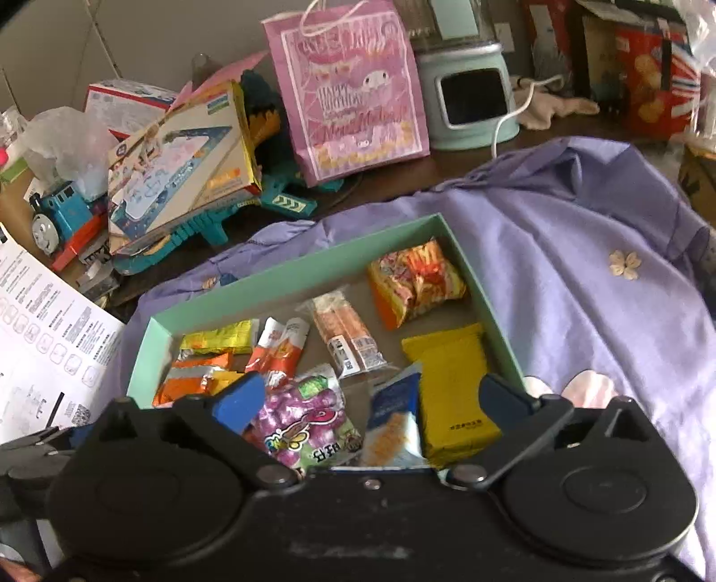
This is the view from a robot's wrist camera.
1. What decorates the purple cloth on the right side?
Flower shapes
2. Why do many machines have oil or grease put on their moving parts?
Lubrication reduces friction and wear so the parts move smoothly.
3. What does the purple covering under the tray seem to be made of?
It seems to be made of soft fabric.
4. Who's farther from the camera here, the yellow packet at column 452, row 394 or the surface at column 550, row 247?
the surface at column 550, row 247
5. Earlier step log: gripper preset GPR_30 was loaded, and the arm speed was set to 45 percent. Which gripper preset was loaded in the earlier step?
GPR_30
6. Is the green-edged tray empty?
No, it has several packets in it.
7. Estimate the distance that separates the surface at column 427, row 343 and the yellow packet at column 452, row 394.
5.4 cm
